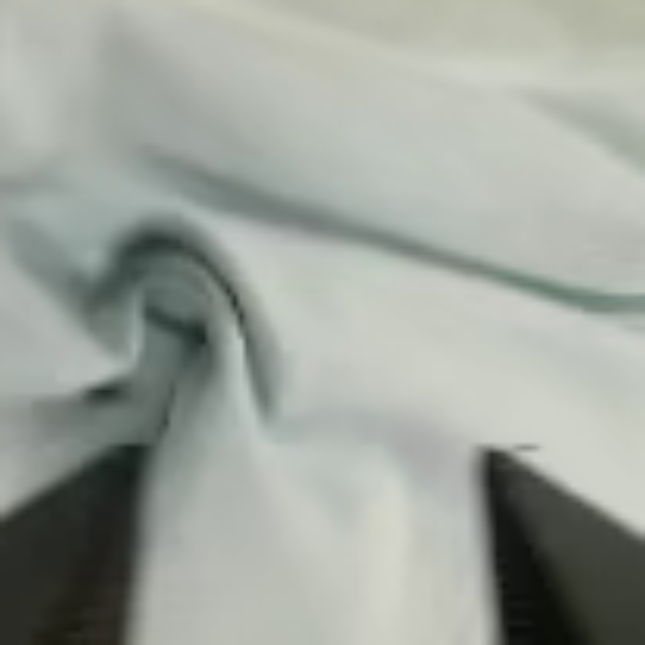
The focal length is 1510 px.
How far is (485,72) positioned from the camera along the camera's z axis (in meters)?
0.276

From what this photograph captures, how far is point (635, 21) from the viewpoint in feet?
0.993

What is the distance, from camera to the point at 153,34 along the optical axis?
0.727 ft

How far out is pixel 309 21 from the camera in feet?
0.800

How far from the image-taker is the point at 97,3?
213 mm
